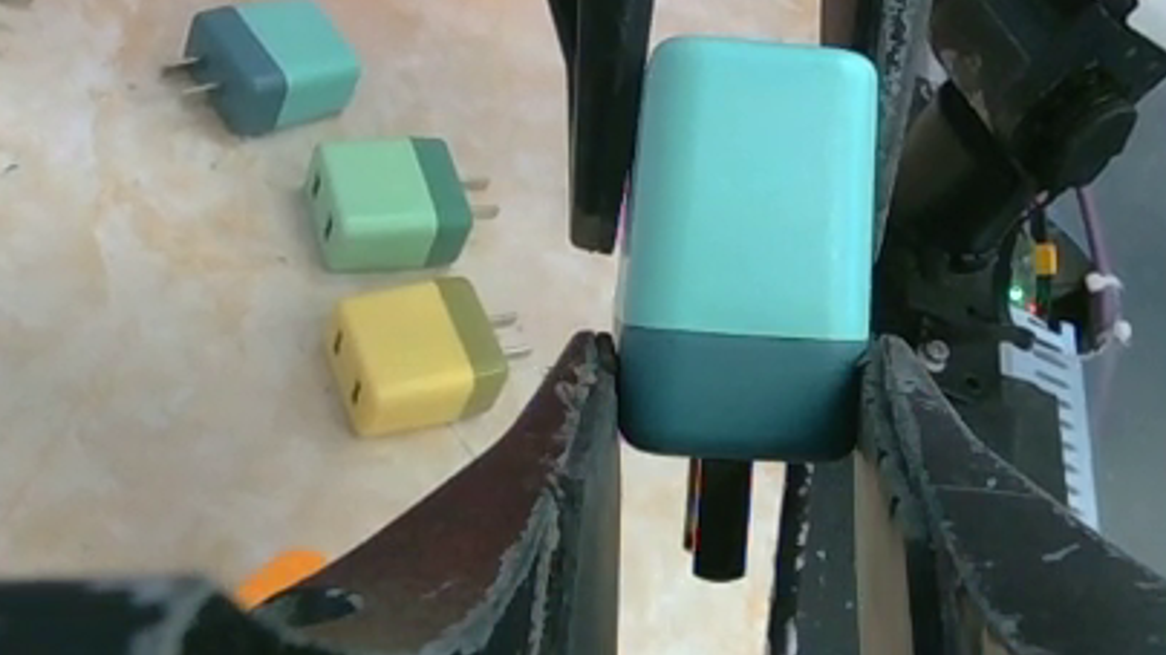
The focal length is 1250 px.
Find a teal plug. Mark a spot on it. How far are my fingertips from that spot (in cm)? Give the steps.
Where the fingertips would meet: pixel (744, 367), depth ≈ 14.9 cm
Teal plug: pixel (754, 177), depth ≈ 13.2 cm
Ahead = object depth − fingertip depth = 13.2 − 14.9 = -1.7 cm
Right of the fingertips ≈ 0.1 cm
Down from the fingertips ≈ -2.2 cm
Total distance = √(ahead² + right² + down²) = √((-1.7)² + 0.1² + (-2.2)²) = 2.8 cm
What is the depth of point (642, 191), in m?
0.13
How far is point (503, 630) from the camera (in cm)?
6.8
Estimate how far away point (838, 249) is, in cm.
13.3
